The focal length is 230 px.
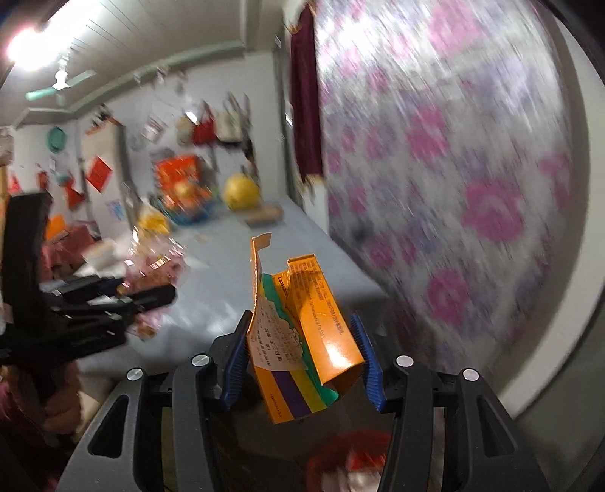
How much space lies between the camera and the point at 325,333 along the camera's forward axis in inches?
4.11

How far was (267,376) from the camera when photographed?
9.8 centimetres

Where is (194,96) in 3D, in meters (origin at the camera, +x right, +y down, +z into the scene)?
(-1.341, -1.933, 2.096)

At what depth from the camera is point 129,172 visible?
2.19 m

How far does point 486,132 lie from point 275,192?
2.57 metres

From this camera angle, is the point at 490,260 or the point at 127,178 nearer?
the point at 490,260

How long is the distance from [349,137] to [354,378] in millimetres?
665

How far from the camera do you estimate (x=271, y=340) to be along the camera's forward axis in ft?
0.37

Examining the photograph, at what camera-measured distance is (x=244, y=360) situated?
0.317ft

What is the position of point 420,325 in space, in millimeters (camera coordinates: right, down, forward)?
(241, 145, 434)

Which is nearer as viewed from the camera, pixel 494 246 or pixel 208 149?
pixel 494 246

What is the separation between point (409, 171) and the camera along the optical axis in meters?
0.39

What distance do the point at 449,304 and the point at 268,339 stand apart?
1.117ft

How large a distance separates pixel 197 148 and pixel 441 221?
109.56 inches

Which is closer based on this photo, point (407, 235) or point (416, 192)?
point (416, 192)

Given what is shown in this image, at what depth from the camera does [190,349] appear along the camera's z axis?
0.894 feet

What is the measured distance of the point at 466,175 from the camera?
0.816 feet

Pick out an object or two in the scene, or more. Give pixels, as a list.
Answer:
- torn orange carton [302, 340]
- bag [155, 265]
